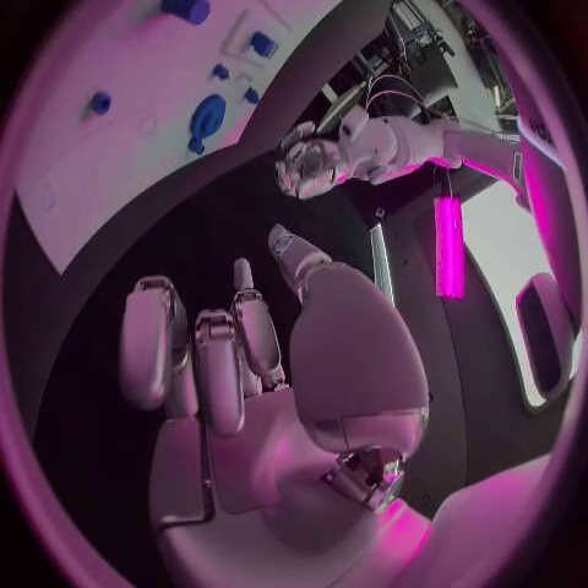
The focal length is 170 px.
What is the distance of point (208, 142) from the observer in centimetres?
22.8

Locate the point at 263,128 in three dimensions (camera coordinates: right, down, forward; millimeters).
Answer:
(-73, -383, 383)

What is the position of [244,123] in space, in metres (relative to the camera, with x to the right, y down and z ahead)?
(-0.095, -0.292, 0.274)

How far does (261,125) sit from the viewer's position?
0.36m

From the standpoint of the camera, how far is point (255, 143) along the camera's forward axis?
0.43 meters

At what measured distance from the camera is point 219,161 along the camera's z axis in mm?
332

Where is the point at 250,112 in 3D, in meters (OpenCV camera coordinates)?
(-0.079, -0.299, 0.256)

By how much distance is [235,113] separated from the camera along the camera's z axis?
0.22 meters

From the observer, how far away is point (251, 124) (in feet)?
1.03

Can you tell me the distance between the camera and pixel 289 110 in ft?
1.34

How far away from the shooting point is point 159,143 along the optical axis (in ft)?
0.44

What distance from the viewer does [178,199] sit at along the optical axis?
28.3 cm
